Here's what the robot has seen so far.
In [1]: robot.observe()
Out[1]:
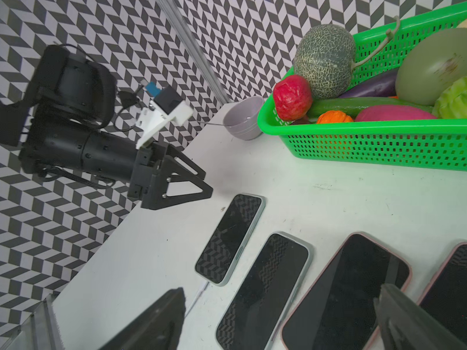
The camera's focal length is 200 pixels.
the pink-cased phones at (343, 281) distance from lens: 19.5 centimetres
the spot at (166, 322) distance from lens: 8.1 centimetres
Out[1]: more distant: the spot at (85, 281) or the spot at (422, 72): The spot at (85, 281)
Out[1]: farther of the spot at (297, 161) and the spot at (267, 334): The spot at (297, 161)
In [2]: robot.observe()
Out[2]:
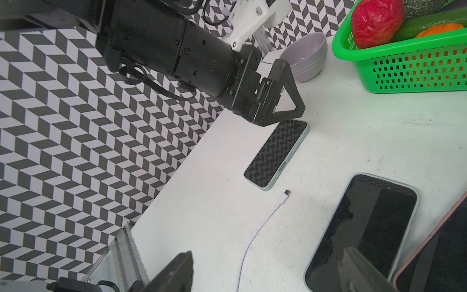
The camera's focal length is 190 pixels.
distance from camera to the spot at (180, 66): 19.1 centimetres
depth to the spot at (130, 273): 40.5 centimetres
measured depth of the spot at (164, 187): 53.9 centimetres
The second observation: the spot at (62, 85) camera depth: 43.0 centimetres
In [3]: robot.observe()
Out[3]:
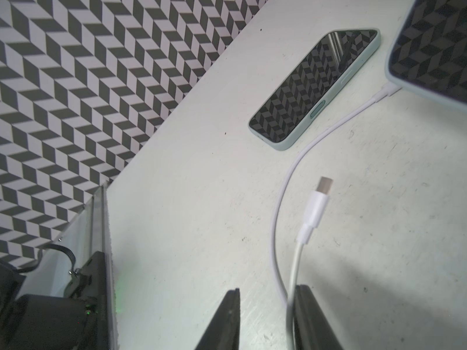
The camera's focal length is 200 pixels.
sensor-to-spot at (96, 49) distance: 37.7 centimetres
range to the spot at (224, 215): 20.9 centimetres
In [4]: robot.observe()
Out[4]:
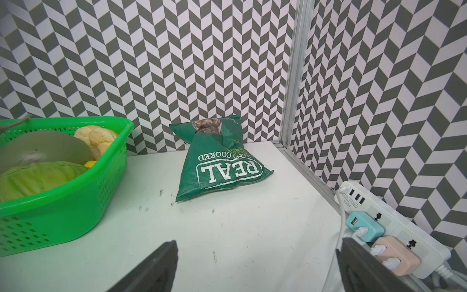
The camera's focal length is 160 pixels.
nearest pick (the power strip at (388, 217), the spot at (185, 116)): The power strip at (388, 217)
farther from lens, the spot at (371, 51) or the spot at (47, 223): The spot at (371, 51)
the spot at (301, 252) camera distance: 23.7 centimetres
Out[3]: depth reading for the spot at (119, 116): 43.7 centimetres
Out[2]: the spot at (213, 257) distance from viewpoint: 31.1 centimetres
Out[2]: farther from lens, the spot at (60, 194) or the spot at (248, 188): The spot at (60, 194)
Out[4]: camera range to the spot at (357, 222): 27.1 centimetres
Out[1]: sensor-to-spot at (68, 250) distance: 56.0 centimetres
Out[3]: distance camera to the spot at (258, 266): 15.9 centimetres
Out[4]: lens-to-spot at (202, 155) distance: 33.8 centimetres
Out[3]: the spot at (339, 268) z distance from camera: 12.2 centimetres
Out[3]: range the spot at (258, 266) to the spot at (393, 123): 14.9 centimetres
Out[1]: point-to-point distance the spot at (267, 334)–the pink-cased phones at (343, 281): 10.1 centimetres
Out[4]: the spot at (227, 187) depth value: 32.5 centimetres
